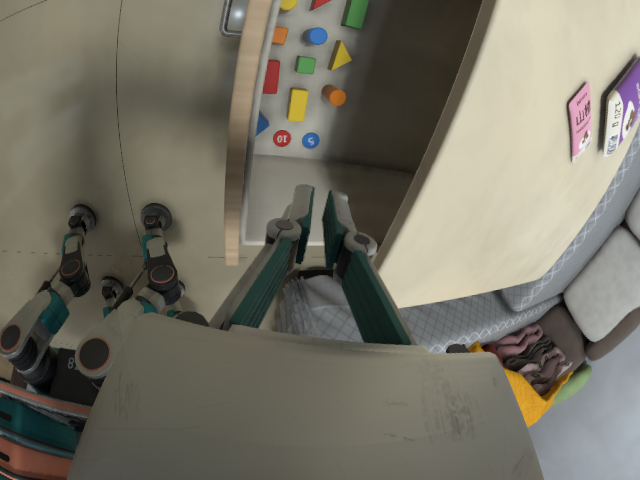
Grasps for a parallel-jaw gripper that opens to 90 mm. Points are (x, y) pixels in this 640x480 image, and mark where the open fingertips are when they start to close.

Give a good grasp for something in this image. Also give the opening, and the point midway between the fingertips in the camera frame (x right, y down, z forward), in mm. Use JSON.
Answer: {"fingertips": [[328, 73], [340, 37]], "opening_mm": 71, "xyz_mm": [25, -324, 382]}

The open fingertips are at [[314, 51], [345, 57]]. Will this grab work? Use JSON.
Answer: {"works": false, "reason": "finger_hits_object"}

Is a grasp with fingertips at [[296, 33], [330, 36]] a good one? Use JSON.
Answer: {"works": true}

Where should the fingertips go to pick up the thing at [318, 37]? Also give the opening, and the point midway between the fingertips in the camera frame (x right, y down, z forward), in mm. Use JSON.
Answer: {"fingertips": [[312, 22], [314, 50]], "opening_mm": 49, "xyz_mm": [-11, -328, 334]}

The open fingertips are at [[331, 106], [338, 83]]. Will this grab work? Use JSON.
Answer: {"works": true}

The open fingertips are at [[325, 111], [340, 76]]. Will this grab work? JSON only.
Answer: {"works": true}

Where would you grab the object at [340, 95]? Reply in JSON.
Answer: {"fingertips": [[324, 105], [341, 83]]}

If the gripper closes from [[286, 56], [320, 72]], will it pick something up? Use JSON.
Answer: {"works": true}

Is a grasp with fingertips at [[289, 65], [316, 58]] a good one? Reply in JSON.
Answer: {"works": true}

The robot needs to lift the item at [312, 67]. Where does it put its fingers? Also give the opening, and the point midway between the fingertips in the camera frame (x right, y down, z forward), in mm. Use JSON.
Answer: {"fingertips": [[289, 61], [318, 66]], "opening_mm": 52, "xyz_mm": [-28, -304, 384]}

